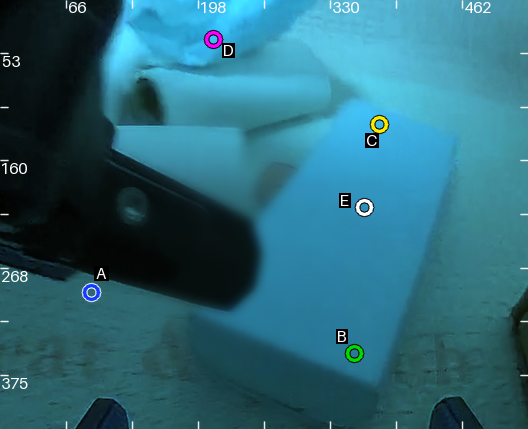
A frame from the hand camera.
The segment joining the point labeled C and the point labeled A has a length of 159 mm.
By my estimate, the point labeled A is 165 mm from the camera.
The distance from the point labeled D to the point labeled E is 104 mm.
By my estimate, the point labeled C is 236 mm from the camera.
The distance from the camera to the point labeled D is 211 mm.
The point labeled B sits 130 mm from the camera.
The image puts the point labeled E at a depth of 181 mm.
